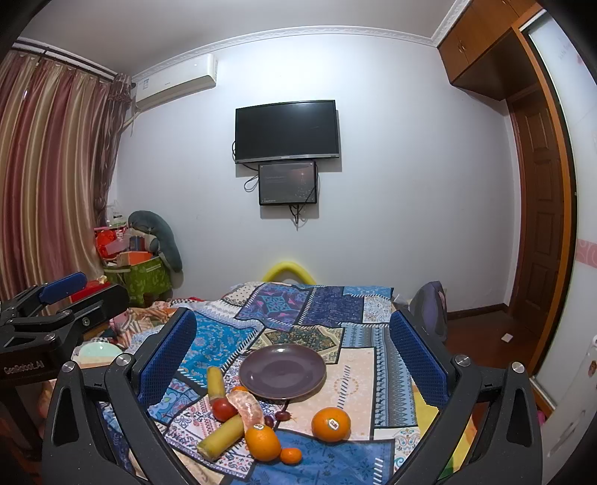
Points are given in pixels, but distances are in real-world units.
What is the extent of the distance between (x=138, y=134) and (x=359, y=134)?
1.954 m

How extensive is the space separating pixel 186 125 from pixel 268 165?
853 mm

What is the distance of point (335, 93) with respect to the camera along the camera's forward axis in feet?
4.584

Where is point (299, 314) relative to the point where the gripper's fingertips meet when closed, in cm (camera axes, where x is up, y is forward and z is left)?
(-19.4, 63.8, -2.7)

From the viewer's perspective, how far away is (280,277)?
1657mm

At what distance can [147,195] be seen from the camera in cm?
170.6

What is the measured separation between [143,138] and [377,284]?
2365 mm

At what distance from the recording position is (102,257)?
133.0cm

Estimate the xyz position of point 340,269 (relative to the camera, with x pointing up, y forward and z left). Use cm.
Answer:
(-15.6, 161.5, -35.0)

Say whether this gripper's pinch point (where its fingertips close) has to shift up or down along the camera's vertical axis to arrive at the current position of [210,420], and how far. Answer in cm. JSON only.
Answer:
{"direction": "down", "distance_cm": 27.8}

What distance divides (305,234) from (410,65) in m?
1.683

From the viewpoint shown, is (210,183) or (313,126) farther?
(210,183)

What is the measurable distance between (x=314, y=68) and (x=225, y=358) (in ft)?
6.191

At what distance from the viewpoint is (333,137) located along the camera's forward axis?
1.407 m

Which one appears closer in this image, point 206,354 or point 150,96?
point 206,354

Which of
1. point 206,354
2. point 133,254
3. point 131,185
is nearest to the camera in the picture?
point 206,354

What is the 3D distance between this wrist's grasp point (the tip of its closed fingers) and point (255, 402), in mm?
321

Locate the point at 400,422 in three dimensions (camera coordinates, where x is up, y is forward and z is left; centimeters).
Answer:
(-31.5, 28.9, -19.5)

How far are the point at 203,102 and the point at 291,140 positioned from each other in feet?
2.837

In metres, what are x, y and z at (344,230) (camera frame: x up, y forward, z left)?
(0.117, 1.566, -0.366)

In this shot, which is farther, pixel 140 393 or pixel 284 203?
pixel 284 203

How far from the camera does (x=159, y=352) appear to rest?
0.246 feet

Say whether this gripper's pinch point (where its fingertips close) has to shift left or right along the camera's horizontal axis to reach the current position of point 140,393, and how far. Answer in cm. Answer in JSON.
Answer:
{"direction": "left", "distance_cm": 5.6}

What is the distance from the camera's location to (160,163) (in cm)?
165.2

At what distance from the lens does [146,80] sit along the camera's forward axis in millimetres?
1404

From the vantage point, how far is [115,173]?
1708mm

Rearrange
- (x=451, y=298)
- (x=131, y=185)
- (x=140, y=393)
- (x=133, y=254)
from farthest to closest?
(x=131, y=185), (x=451, y=298), (x=133, y=254), (x=140, y=393)
